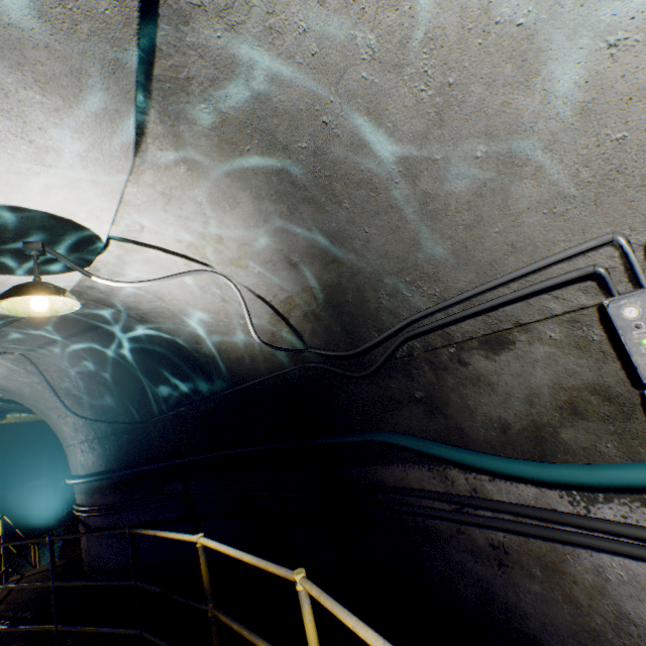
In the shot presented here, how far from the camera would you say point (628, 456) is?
1611 millimetres

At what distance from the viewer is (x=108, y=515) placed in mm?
5324

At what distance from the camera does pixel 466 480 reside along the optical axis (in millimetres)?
2418

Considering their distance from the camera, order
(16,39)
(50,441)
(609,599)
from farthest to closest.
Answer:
(50,441) → (609,599) → (16,39)

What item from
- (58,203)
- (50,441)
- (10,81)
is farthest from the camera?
(50,441)

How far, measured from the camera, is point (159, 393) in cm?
488

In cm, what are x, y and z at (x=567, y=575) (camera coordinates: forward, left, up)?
(192, -146, -151)

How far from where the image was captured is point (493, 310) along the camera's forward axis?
1.97m

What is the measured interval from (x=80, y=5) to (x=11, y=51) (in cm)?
36

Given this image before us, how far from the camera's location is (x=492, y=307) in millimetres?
1886

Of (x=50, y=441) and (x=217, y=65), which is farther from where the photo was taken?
(x=50, y=441)

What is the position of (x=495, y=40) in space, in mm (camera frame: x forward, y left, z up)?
(1241, -661, 1084)

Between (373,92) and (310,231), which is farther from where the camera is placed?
(310,231)

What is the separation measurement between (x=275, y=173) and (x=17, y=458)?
56.1 ft

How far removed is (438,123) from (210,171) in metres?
1.45

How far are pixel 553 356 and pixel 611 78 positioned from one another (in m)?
1.26

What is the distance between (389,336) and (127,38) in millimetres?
2299

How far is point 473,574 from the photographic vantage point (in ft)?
8.02

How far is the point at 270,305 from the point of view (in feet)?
10.7

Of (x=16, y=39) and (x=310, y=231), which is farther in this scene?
(x=310, y=231)

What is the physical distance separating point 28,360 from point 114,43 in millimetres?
4992

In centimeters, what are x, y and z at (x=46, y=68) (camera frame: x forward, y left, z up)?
(137, 117, 108)

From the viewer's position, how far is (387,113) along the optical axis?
1.60 m
